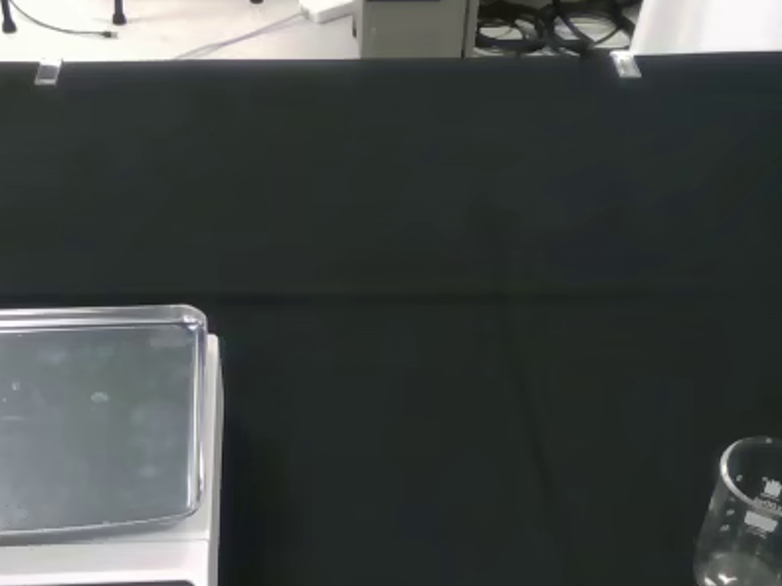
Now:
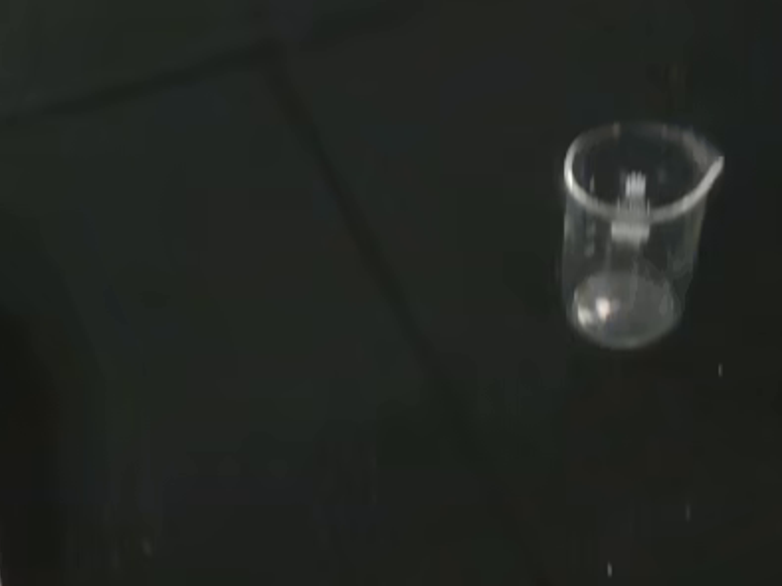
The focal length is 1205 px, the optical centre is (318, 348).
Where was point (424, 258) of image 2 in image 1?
[590, 497]
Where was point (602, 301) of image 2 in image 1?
[725, 573]
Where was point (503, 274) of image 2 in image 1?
[651, 528]
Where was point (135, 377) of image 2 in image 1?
[345, 522]
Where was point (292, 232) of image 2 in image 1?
[489, 447]
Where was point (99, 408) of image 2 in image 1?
[313, 538]
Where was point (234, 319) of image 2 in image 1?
[430, 501]
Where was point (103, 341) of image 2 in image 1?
[326, 488]
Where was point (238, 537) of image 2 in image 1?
out of view
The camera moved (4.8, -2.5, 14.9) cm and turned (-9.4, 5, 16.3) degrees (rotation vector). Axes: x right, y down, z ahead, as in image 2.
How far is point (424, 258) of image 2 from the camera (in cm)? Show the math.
Same point in image 1: (590, 497)
Lens distortion: small
Without the rotation = (590, 497) rotated by (9.4, -5, -16.3) degrees = (485, 234)
Shift in x = 485 - 424 = 61 px
Pixels from centre = 485 - 318 = 167 px
Depth = (focal length × move right - pixels from centre × move ahead) / shift = (1205 × 4.8 - 167 × 14.9) / 61 = (5784 - 2488.3) / 61 = 3295.7 / 61 = 54.0 cm
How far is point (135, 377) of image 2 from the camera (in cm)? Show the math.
Same point in image 1: (345, 522)
Lens distortion: small
Without the rotation = (345, 522) rotated by (9.4, -5, -16.3) degrees = (261, 326)
Shift in x = 261 - 135 = 126 px
Pixels from centre = 261 - 318 = -57 px
Depth = (focal length × move right - pixels from centre × move ahead) / shift = (1205 × 4.8 - (-57) × 14.9) / 126 = (5784 - (-849.3)) / 126 = 6633.3 / 126 = 52.6 cm
